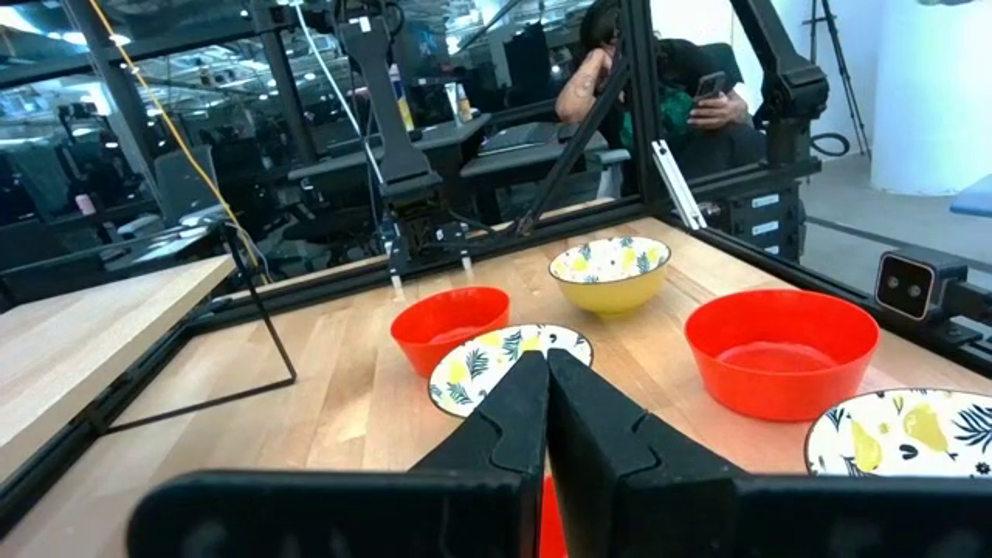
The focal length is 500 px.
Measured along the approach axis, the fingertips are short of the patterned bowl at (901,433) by 11.4 cm.
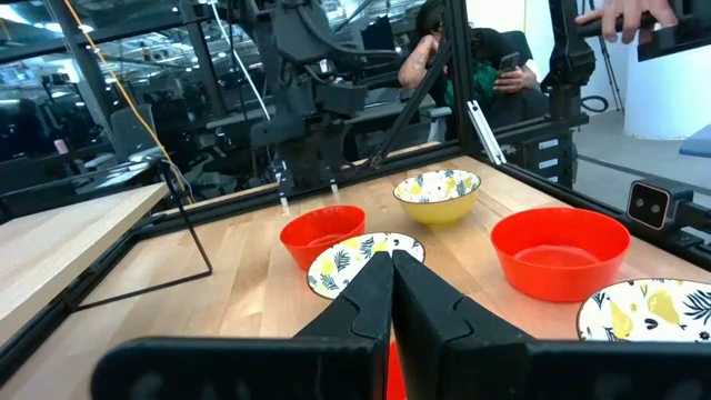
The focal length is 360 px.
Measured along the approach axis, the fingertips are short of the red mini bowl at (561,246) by 25.9 cm.
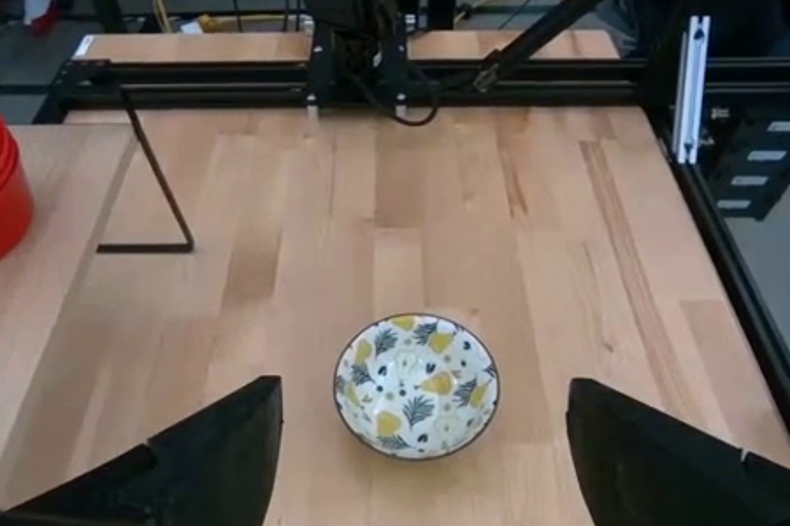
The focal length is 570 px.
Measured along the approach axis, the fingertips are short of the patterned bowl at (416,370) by 32.6 cm.
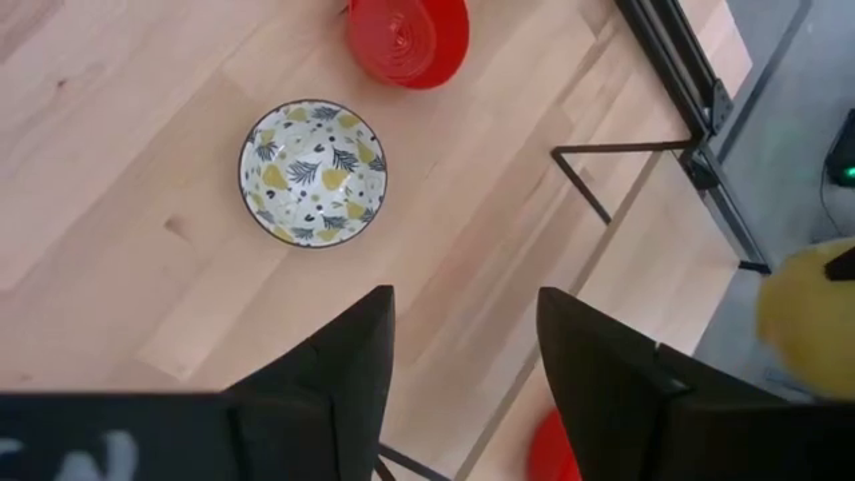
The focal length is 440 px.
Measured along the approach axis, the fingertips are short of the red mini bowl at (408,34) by 37.8 cm.
